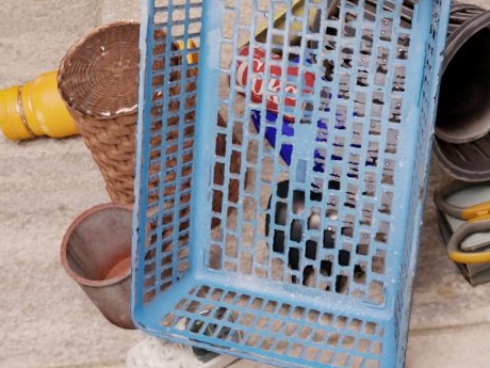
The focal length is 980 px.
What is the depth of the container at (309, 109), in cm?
102.2
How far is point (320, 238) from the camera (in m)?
0.910
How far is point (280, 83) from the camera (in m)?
0.945
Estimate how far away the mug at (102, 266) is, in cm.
96.2
